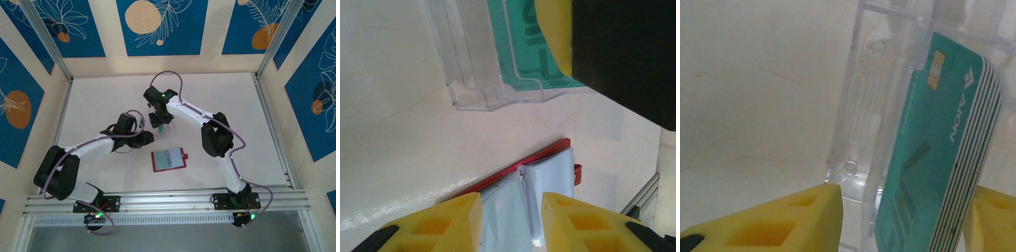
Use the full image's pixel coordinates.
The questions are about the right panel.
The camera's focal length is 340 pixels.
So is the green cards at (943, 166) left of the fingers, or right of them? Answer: Going by the photo, right.
